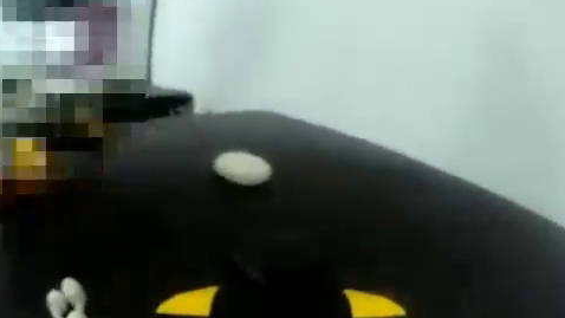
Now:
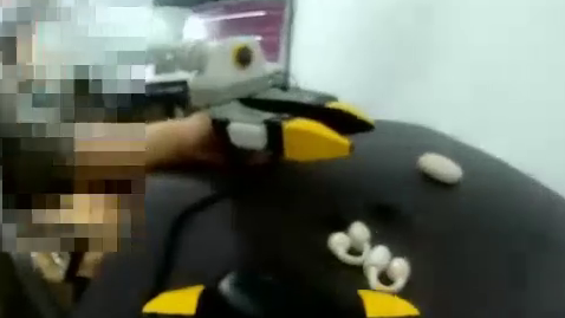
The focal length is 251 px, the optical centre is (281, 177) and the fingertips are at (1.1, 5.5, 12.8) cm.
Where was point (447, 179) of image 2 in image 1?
[247, 181]
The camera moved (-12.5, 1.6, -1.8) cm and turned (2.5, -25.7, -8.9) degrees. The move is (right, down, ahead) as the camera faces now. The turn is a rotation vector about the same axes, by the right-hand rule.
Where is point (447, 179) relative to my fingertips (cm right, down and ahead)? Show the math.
Same point in image 1: (247, 181)
Lens distortion: too large to triangulate
Depth ~ 26.0 cm
Right of the camera ~ 20.3 cm
Down from the camera ~ 0.2 cm
From the fingertips = (right, down, depth) - fingertips = (20.3, 0.2, 26.0) - (1.1, 5.5, 12.8) = (19.2, -5.3, 13.2) cm
Between the fingers? no
